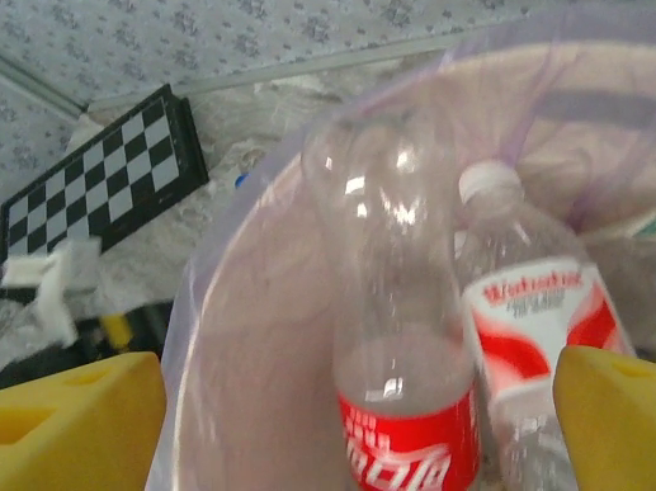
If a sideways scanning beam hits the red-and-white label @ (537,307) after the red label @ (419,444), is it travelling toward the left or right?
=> Right
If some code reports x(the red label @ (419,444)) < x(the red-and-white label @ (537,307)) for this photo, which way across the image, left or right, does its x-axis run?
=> Right
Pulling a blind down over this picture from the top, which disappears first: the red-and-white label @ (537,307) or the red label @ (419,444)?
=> The red-and-white label
